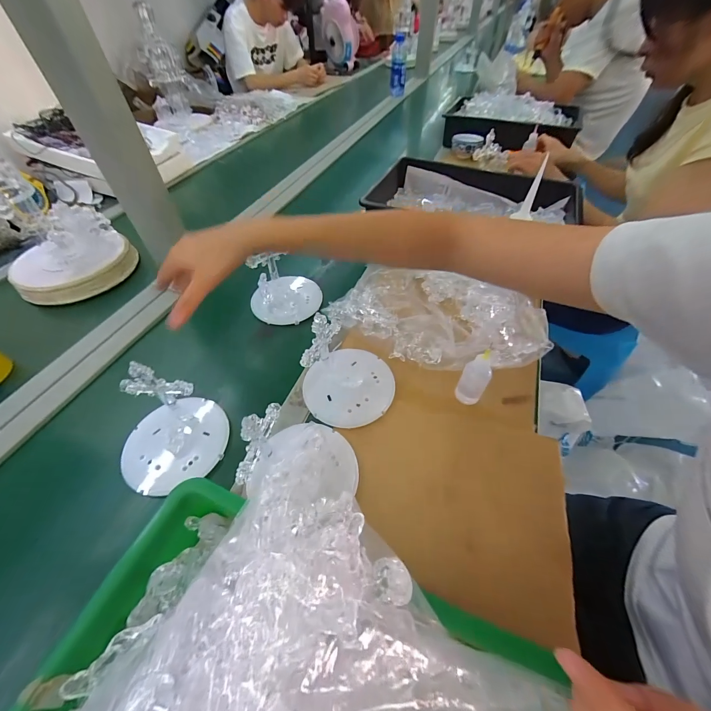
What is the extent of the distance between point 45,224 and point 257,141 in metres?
0.935

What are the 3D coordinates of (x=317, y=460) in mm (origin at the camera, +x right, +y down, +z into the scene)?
(-47, 130, 379)

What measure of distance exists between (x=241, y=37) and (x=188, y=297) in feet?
6.617

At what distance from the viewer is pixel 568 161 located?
0.846m

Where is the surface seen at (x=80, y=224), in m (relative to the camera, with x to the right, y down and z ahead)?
(-0.493, -0.234, 0.553)

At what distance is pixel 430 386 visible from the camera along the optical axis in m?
0.453

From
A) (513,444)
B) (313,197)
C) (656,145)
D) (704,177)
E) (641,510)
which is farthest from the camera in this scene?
(313,197)

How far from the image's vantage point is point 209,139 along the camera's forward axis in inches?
42.79

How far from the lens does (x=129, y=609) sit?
25.3 cm

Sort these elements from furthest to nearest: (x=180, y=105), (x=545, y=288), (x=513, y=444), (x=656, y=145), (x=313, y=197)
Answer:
(x=180, y=105) → (x=313, y=197) → (x=656, y=145) → (x=513, y=444) → (x=545, y=288)

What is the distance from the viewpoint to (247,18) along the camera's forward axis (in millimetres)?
1602

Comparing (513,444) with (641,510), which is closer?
(513,444)

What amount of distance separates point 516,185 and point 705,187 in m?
0.319

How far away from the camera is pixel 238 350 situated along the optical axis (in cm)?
63.5

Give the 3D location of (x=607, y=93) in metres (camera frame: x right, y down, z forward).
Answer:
(0.930, -0.967, 1.139)

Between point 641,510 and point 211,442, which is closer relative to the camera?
point 211,442

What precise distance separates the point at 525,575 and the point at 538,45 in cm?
186.5

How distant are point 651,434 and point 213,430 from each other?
1.151m

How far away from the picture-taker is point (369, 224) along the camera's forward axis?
322mm

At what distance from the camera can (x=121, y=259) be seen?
618mm

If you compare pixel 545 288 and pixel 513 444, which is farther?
pixel 513 444

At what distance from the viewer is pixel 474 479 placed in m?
0.381

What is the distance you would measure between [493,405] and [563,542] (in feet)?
0.544
